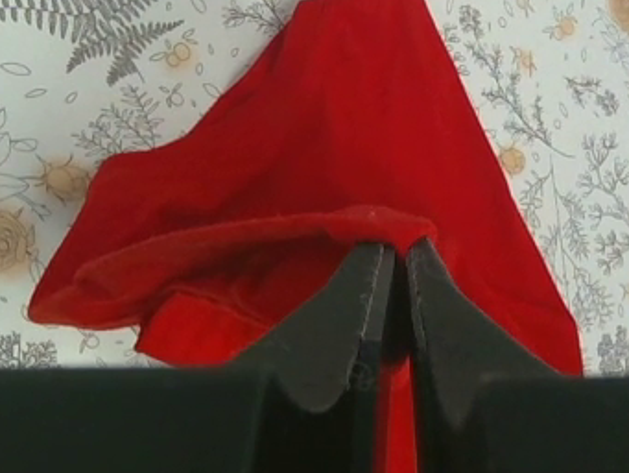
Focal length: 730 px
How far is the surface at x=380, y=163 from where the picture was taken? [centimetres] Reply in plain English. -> Looking through the camera, the surface at x=380, y=163 is about 39.2 centimetres away.
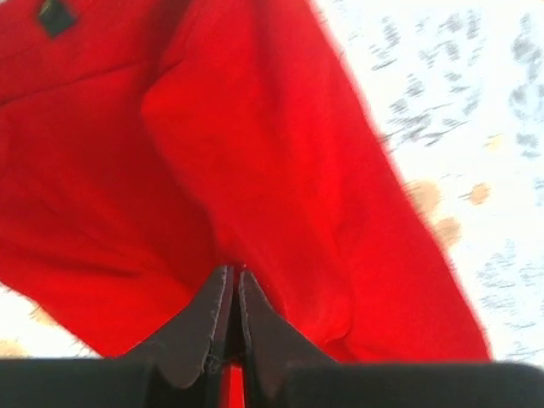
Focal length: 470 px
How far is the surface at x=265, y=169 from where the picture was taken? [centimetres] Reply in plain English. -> Looking through the camera, the surface at x=265, y=169 is about 26.2 centimetres away.
